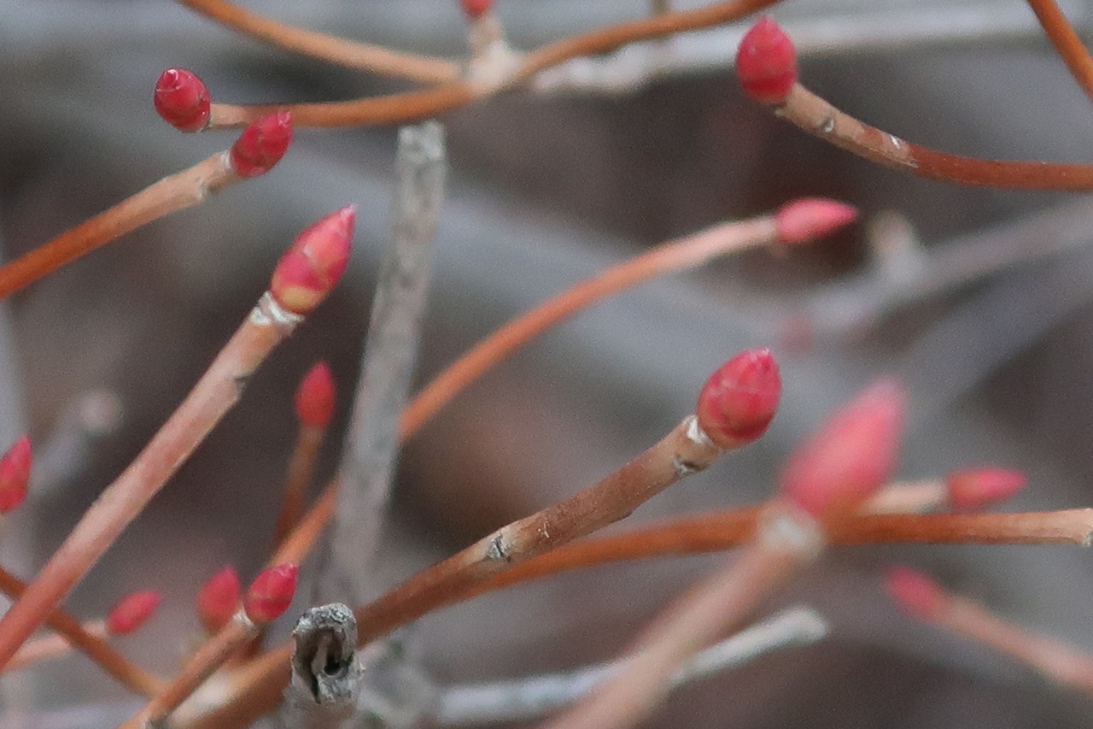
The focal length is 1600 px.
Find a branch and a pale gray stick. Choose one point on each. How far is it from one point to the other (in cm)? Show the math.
Branch: at (593, 675), depth: about 18.2 cm
Pale gray stick: at (385, 367), depth: about 16.1 cm
Offset across the image: about 4.1 cm
Depth offset = 18.2 - 16.1 = 2.1 cm
Total distance = sqrt(offset across the image^2 + depth offset^2) = sqrt(4.1^2 + 2.1^2) = 4.6 cm
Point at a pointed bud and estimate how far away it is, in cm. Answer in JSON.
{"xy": [848, 455], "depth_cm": 10.8}
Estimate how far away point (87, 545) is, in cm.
12.6
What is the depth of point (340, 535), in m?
0.164
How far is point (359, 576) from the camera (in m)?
0.165
